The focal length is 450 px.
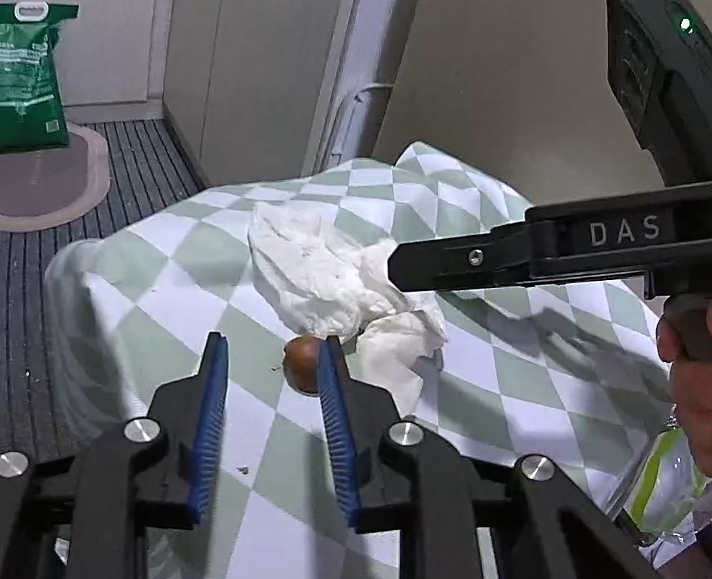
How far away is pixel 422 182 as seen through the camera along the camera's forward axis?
268 millimetres

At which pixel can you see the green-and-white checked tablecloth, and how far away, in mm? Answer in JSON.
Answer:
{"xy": [205, 263], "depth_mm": 171}

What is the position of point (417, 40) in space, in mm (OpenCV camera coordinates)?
(82, -280, 450)

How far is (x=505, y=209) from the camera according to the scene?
0.941ft

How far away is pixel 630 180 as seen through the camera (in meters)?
0.30

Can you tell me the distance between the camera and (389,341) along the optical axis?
159mm

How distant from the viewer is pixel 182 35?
94.2 centimetres

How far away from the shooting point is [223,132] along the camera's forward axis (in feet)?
2.65

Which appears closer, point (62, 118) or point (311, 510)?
point (311, 510)

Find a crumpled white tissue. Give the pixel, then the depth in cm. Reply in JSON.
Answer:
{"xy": [335, 277], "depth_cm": 17.7}

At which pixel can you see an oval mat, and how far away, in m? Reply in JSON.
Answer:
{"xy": [35, 190], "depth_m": 0.796}

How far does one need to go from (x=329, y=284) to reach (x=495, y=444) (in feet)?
0.29

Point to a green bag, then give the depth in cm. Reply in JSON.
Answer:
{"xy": [20, 78], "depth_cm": 79.1}

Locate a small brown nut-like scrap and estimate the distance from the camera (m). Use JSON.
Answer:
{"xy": [302, 364], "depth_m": 0.146}

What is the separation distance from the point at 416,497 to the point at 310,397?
0.265ft

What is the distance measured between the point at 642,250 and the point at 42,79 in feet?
4.11

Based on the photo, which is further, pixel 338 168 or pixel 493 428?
pixel 338 168

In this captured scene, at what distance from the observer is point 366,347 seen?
158 mm

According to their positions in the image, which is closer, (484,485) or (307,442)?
(484,485)

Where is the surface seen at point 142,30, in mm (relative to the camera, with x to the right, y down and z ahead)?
(-587, -735, 997)

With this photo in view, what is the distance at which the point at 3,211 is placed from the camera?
71.6cm

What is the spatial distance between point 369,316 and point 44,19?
1.23 m
